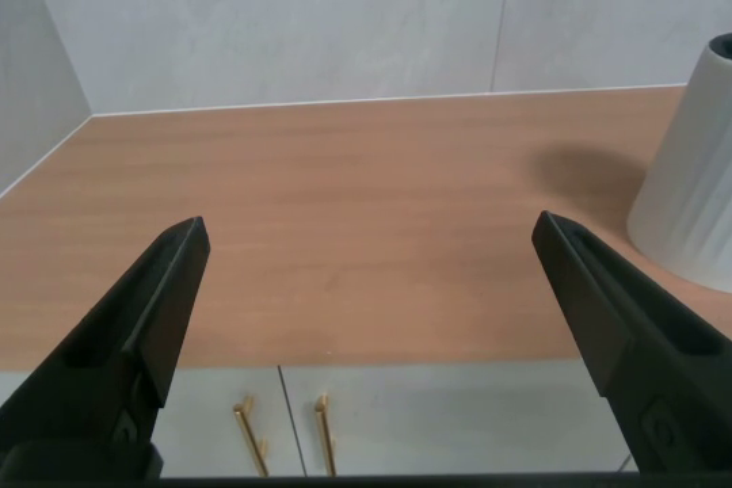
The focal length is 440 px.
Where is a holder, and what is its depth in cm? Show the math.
Location: (715, 175)
Endpoints: (700, 57), (700, 283)
Span in the image = 283 - 57 = 226 px
Real span ≈ 21.2 cm
Depth = focal length × real span / span in the image = 440 × 21.2 / 226 = 41.3 cm
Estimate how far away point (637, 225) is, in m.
0.48
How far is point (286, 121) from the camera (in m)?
0.81
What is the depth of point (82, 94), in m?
0.84
